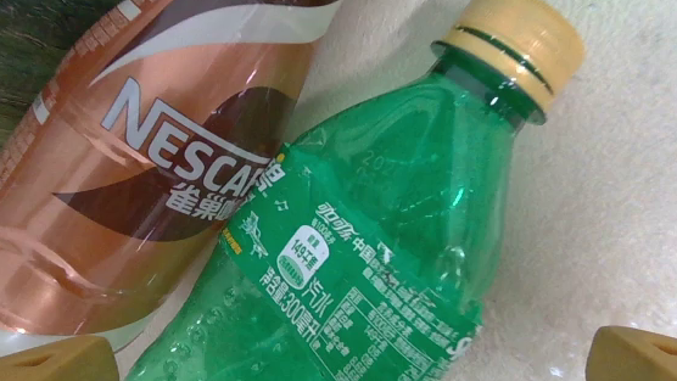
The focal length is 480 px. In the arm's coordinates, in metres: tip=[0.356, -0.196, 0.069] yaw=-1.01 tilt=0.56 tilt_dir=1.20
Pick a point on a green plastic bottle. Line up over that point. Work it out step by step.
Green plastic bottle: pixel (333, 303)
Where the gripper would land: (356, 342)
Error right in the picture ≈ -0.006 m
Error up in the picture ≈ 0.007 m
Picture right, in the arm's axes = (cos(yaw), sin(yaw)) = (cos(-1.01), sin(-1.01)) = (0.532, -0.847)
Picture up, in the arm's axes = (-sin(yaw), cos(yaw)) = (0.847, 0.532)
Move = error right · picture right + error up · picture up = -0.006 · (0.532, -0.847) + 0.007 · (0.847, 0.532) = (0.003, 0.009) m
Goal = tip + move = (0.356, -0.196) + (0.003, 0.009) = (0.359, -0.187) m
Length of the move = √(0.003² + 0.009²) = 0.009 m
Lined up before the move (within 0.02 m)? 0.009 < 0.02, so yes
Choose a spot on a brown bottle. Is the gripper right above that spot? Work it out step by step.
Brown bottle: pixel (151, 132)
Where the gripper would land: (356, 342)
Error right in the picture ≈ -0.044 m
Error up in the picture ≈ 0.044 m
Picture right, in the arm's axes = (cos(yaw), sin(yaw)) = (cos(-1.01), sin(-1.01)) = (0.532, -0.847)
Picture up, in the arm's axes = (-sin(yaw), cos(yaw)) = (0.847, 0.532)
Move = error right · picture right + error up · picture up = -0.044 · (0.532, -0.847) + 0.044 · (0.847, 0.532) = (0.014, 0.061) m
Goal = tip + move = (0.356, -0.196) + (0.014, 0.061) = (0.370, -0.135) m
Length of the move = √(0.014² + 0.061²) = 0.063 m
Lined up (within 0.02 m)? 0.063 ≥ 0.02, so no
